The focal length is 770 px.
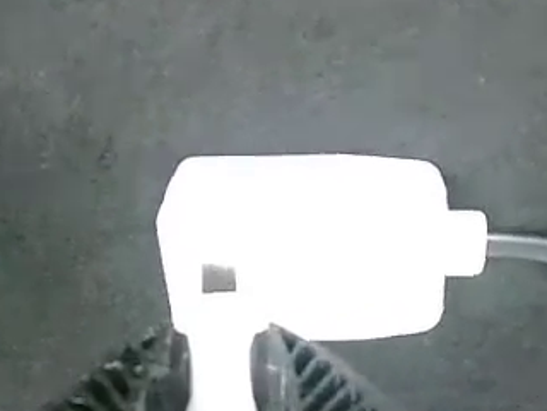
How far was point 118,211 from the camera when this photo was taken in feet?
0.492

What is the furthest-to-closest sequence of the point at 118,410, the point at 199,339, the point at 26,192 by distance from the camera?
the point at 26,192
the point at 199,339
the point at 118,410

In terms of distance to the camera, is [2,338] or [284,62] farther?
[2,338]

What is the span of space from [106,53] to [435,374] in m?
0.091

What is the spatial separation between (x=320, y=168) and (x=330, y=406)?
4.6cm

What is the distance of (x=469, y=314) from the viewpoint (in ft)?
0.503

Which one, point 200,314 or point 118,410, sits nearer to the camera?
point 118,410

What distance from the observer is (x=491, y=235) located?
0.145 m

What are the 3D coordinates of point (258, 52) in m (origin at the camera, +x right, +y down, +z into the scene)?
(-0.002, -0.026, 0.133)

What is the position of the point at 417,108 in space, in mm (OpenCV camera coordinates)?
(25, -17, 135)

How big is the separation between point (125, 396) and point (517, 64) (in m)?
0.082

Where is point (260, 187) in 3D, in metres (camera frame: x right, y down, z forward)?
(-0.002, -0.003, 0.137)

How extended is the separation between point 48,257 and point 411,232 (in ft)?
0.238

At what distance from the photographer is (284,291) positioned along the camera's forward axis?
14.2 centimetres

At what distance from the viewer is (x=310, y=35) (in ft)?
0.429

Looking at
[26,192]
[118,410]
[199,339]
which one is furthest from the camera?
[26,192]

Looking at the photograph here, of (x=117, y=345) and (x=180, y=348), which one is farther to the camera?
(x=117, y=345)

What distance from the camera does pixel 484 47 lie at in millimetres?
129

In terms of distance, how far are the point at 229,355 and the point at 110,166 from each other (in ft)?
0.143

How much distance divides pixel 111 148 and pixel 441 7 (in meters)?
0.063

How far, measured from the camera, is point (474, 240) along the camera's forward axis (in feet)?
0.465

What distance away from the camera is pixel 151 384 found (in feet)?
0.368

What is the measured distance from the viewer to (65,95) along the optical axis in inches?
5.51
